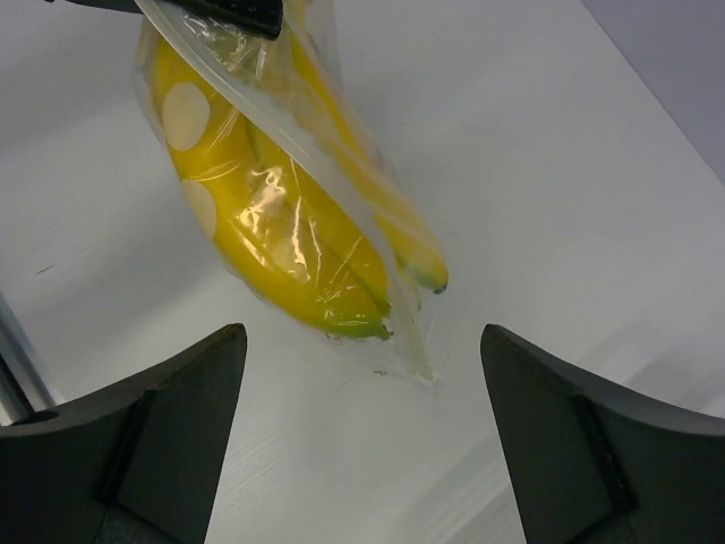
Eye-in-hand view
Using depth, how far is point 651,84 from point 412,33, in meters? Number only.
0.285
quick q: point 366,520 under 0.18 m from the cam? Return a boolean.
False
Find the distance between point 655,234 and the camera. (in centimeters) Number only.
48.7
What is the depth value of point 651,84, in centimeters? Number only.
51.0
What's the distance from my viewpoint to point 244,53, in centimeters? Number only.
16.5
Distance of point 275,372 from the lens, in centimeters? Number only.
41.9
